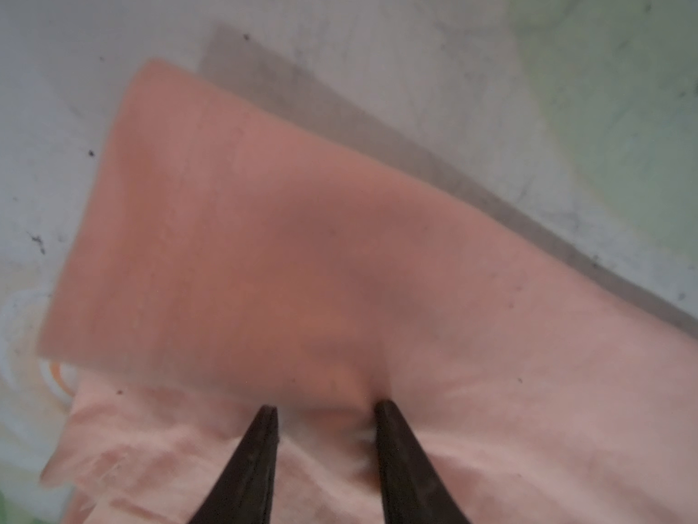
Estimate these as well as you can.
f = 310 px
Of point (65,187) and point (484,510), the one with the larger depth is point (484,510).
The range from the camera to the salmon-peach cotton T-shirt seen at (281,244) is 8 centimeters.
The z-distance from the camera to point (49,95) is 7 centimeters.
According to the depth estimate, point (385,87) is 7 centimeters from the camera.
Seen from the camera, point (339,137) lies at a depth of 8 centimeters.
